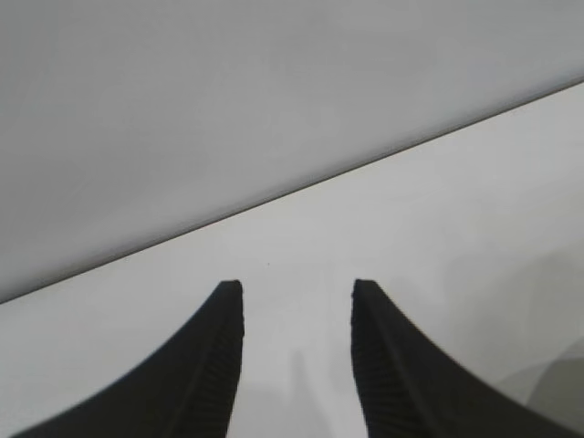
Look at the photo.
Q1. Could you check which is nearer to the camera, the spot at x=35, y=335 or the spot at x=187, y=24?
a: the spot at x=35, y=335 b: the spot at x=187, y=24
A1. b

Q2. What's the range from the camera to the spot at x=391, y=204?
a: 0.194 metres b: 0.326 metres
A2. b

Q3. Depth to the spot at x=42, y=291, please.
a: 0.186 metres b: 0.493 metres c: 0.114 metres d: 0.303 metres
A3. d

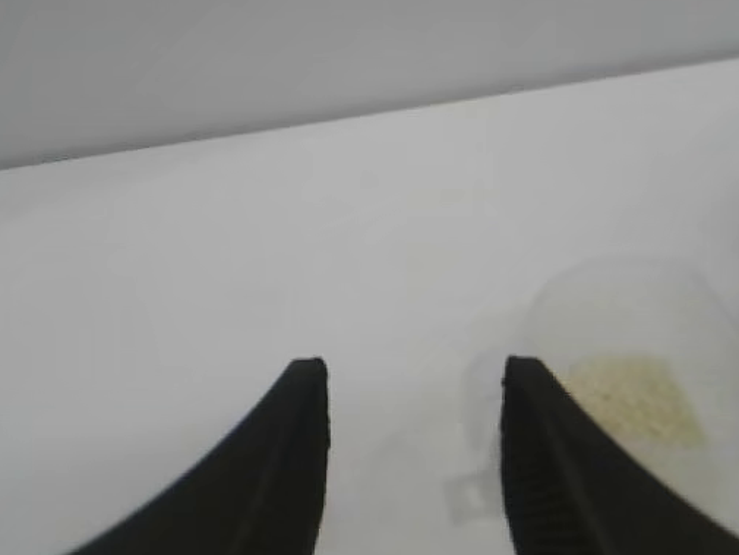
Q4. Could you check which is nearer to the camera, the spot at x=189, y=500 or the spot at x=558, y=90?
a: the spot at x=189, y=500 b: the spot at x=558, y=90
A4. a

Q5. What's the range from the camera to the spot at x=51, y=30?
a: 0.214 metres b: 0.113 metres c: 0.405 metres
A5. c

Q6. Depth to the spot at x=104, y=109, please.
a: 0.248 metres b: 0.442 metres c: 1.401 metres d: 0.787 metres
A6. b

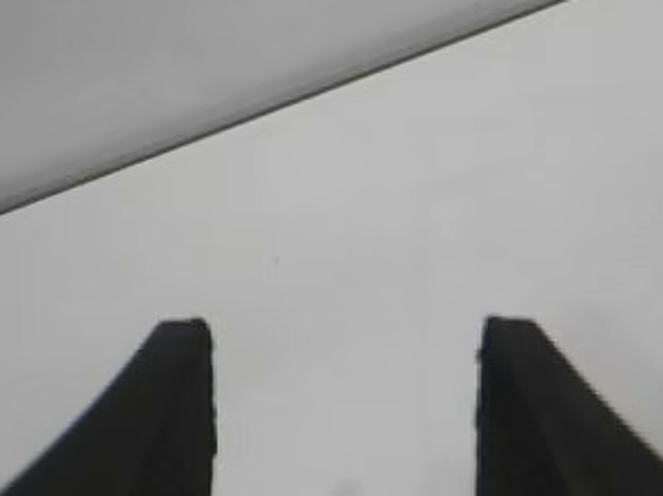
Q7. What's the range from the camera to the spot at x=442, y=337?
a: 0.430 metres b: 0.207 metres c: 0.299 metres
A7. c

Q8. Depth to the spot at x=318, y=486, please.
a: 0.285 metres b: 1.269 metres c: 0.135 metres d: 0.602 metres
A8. a

